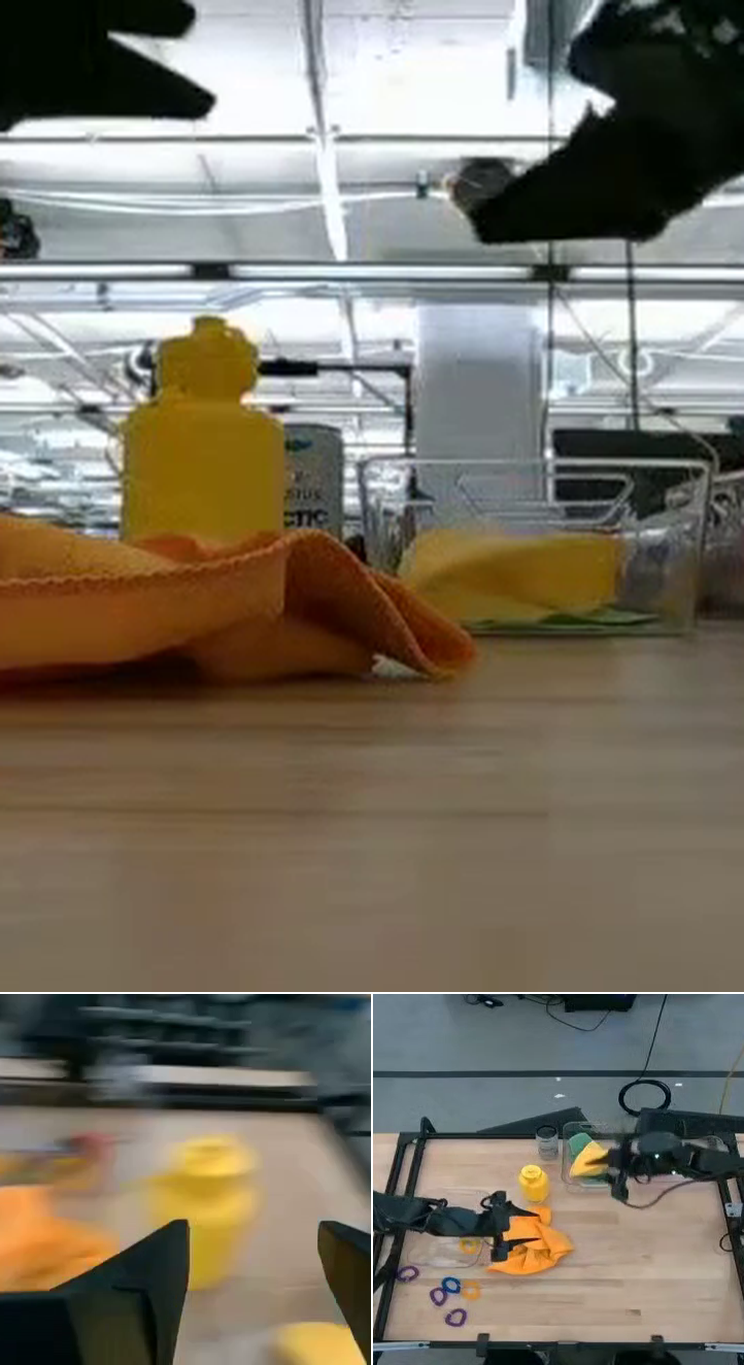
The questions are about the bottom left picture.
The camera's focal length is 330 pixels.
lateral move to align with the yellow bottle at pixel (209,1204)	Left: 1.6 cm
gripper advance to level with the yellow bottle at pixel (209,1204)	12.8 cm
